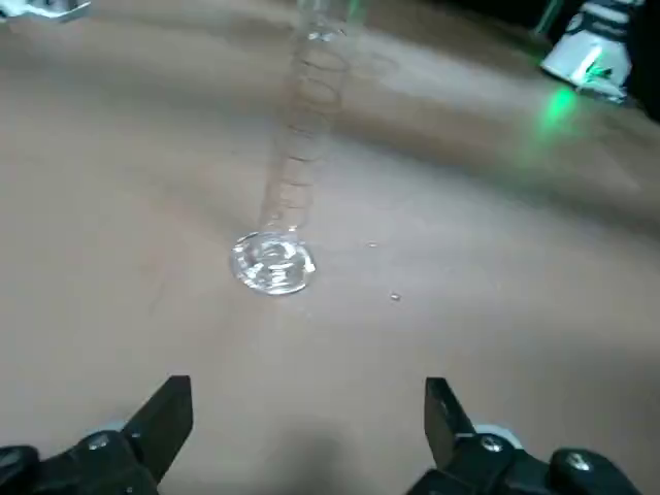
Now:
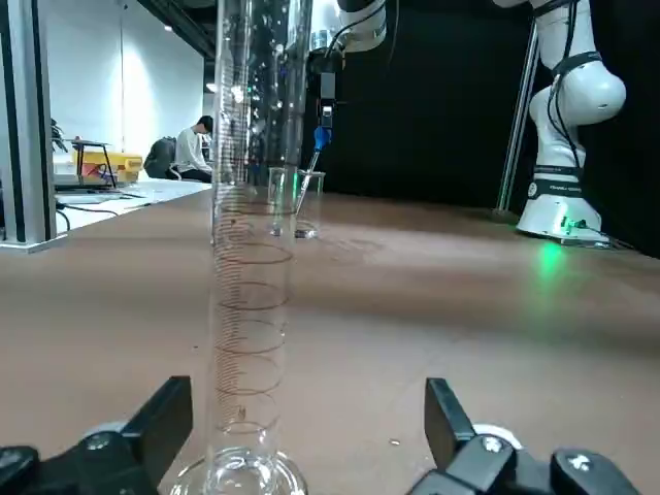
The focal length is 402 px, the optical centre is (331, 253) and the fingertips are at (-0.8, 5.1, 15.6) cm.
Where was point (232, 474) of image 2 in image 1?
[271, 247]
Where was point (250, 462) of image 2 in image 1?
[282, 242]
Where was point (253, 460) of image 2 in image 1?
[284, 241]
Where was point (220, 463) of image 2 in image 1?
[265, 238]
